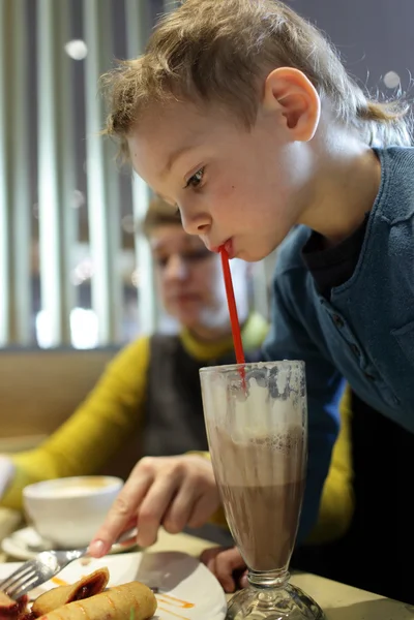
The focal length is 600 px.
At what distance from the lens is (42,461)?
145 centimetres

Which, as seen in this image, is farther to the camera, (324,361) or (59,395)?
(59,395)

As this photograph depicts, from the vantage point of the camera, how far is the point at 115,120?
0.68m

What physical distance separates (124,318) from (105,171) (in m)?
0.66

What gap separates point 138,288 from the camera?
8.91ft

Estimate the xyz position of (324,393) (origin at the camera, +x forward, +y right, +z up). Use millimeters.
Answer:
(909, 177, -125)

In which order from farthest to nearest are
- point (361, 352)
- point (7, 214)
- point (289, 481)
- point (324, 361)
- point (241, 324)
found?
point (7, 214), point (241, 324), point (324, 361), point (361, 352), point (289, 481)

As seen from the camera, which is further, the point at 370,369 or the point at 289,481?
the point at 370,369

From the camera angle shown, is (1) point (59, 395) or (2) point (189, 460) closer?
(2) point (189, 460)

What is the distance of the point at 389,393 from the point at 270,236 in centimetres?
23

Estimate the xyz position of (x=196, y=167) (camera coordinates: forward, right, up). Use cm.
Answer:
(63, -1, 15)

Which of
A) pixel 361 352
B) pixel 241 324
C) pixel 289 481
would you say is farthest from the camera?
pixel 241 324

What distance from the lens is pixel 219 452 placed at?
58 centimetres

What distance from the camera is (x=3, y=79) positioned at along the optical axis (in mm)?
2539

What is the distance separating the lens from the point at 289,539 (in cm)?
59

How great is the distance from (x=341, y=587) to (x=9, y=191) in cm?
227

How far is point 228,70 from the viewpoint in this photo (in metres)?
0.63

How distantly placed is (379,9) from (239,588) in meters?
0.95

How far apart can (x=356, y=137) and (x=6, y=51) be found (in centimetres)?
227

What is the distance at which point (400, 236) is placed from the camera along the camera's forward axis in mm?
629

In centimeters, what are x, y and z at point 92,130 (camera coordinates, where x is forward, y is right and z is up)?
(263, -50, 78)

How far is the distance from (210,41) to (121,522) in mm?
542

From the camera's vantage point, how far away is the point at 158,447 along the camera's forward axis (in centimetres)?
167
